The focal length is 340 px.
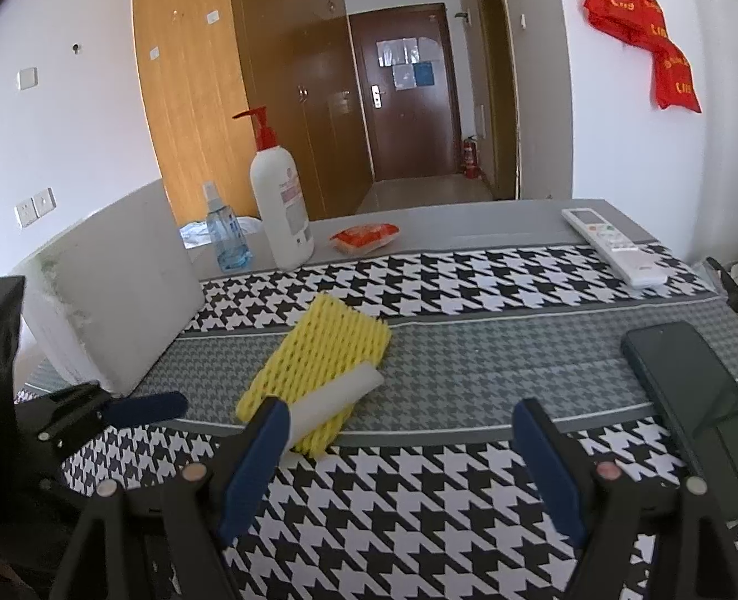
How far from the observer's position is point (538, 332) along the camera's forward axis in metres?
0.23

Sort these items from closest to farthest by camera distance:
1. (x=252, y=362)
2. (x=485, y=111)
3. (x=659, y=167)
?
1. (x=252, y=362)
2. (x=659, y=167)
3. (x=485, y=111)

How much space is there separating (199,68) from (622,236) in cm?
162.9

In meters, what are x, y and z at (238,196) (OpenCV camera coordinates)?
(-0.609, -0.480, 1.454)

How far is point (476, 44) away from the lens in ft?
7.52

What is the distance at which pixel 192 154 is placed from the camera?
1353 mm

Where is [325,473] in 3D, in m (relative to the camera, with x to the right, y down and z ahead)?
(-0.026, 0.098, 0.175)

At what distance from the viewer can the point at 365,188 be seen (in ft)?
10.93

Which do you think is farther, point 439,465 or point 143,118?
point 143,118

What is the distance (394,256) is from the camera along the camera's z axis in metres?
0.38

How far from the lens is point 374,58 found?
299.0 cm

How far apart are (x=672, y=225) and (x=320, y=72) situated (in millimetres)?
2378

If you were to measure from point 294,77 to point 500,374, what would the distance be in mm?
2033

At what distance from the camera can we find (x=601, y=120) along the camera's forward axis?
0.92 meters

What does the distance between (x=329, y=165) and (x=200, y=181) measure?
1.07 meters

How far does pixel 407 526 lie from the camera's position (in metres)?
0.14

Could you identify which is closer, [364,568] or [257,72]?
[364,568]

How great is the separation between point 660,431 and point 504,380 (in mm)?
112

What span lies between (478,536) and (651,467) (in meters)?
0.10

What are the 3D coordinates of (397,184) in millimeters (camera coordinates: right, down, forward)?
(289, -1256, 3557)

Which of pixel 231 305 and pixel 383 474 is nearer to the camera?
pixel 383 474

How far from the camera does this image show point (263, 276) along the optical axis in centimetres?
41.1

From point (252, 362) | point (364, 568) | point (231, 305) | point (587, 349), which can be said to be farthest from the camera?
point (231, 305)
